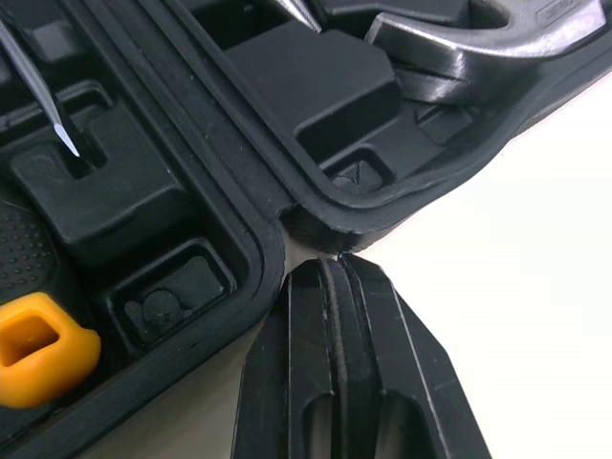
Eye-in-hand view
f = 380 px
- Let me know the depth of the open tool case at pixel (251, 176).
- Looks like 0.092 m.
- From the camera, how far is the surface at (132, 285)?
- Looks like 0.098 m.
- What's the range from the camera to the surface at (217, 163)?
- It's about 0.092 m away.
